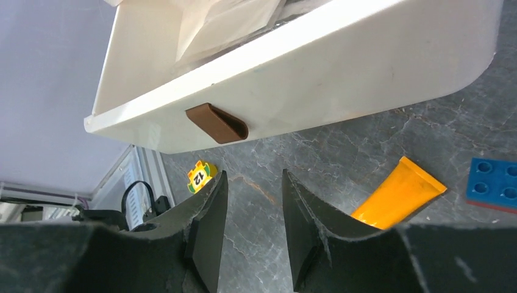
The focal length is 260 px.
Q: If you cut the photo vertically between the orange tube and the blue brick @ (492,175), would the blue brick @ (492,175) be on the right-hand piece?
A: yes
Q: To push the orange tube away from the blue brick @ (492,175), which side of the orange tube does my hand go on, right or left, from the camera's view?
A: right
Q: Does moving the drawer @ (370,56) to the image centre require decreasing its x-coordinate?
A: yes
